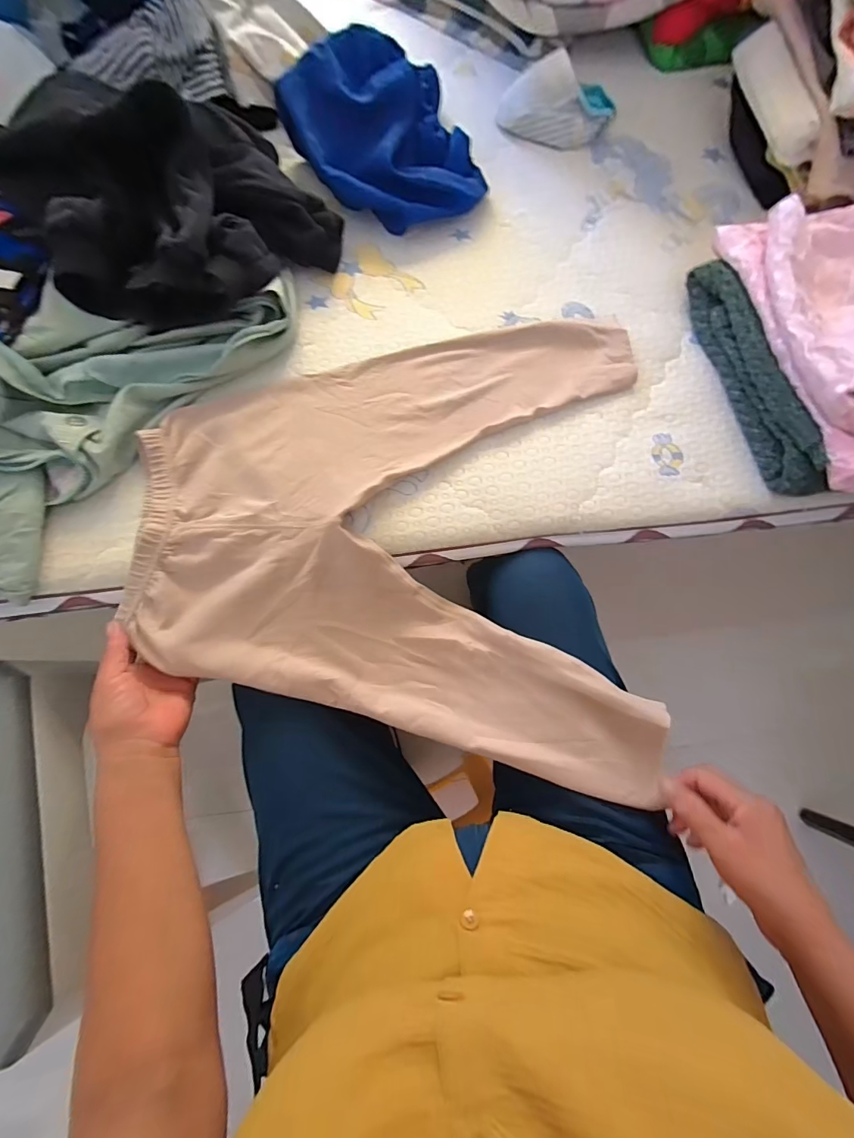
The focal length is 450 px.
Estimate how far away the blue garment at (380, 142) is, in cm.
55.1
